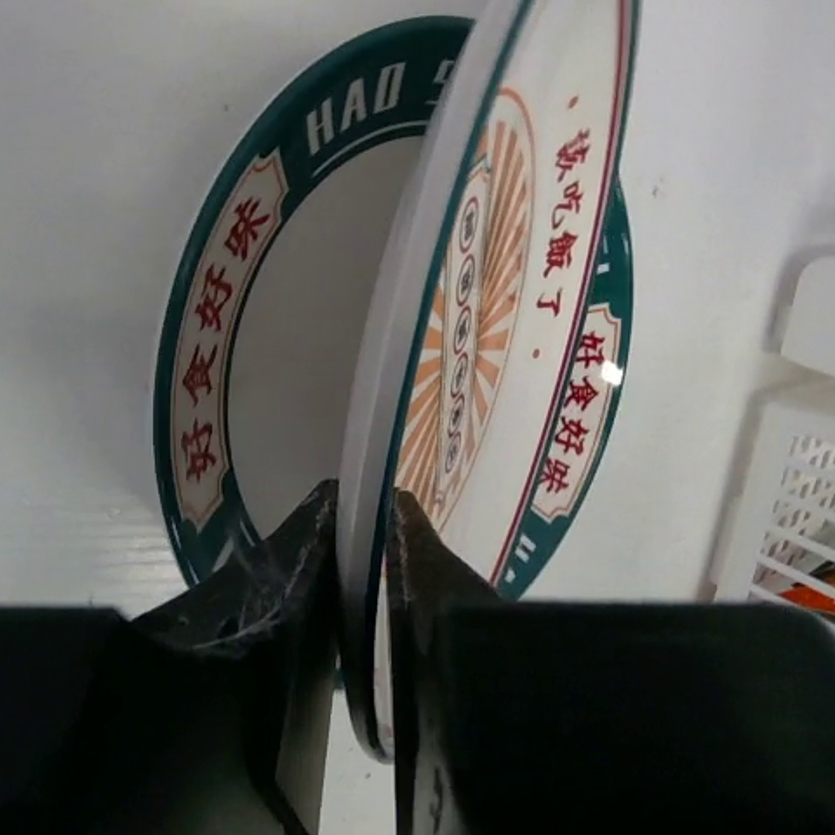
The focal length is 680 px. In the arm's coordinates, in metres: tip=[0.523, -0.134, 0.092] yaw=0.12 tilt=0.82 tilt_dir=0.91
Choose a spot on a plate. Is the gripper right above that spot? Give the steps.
Plate: pixel (261, 326)
Where the gripper would land: (243, 415)
Gap right in the image ≈ 0.007 m
Gap up in the image ≈ 0.026 m
Image right, in the arm's axes = (cos(yaw), sin(yaw)) = (cos(0.12), sin(0.12)) = (0.993, 0.120)
Image up, in the arm's axes = (-sin(yaw), cos(yaw)) = (-0.120, 0.993)
Move = gap right × image right + gap up × image up = 0.007 × (0.993, 0.120) + 0.026 × (-0.120, 0.993) = (0.004, 0.027) m
New position = tip + move = (0.523, -0.134) + (0.004, 0.027) = (0.527, -0.107) m
Distance to move = √(0.004² + 0.027²) = 0.027 m
Lined up (within 0.02 m)? 0.027 ≥ 0.02, so no
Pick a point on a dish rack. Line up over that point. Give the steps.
Dish rack: pixel (799, 543)
Where the gripper would land: (243, 415)
Gap right in the image ≈ 0.322 m
Gap up in the image ≈ -0.135 m
Image right, in the arm's axes = (cos(yaw), sin(yaw)) = (cos(0.12), sin(0.12)) = (0.993, 0.120)
Image up, in the arm's axes = (-sin(yaw), cos(yaw)) = (-0.120, 0.993)
Move = gap right × image right + gap up × image up = 0.322 × (0.993, 0.120) + (-0.135) × (-0.120, 0.993) = (0.336, -0.095) m
New position = tip + move = (0.523, -0.134) + (0.336, -0.095) = (0.859, -0.229) m
Distance to move = √(0.336² + (-0.095)²) = 0.349 m
Already lined up (within 0.02 m)? 0.349 ≥ 0.02, so no
